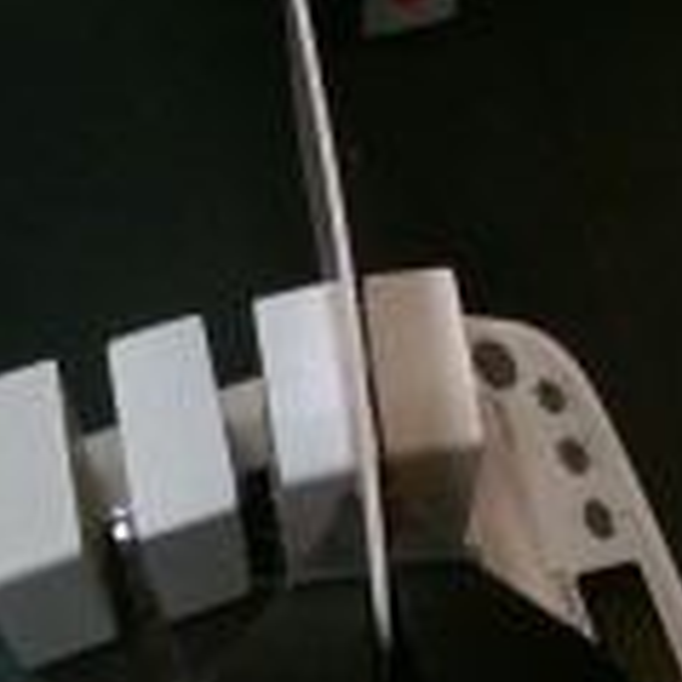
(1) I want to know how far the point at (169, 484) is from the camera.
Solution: Maybe 19.8cm.
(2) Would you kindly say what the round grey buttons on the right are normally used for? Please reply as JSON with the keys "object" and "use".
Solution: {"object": "round grey buttons", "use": "pressing to control a device"}
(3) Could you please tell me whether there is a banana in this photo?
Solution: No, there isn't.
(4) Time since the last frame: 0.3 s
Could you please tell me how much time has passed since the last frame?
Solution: It has been 0.3 s since the last frame.
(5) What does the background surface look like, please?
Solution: A plain, very dark surface.
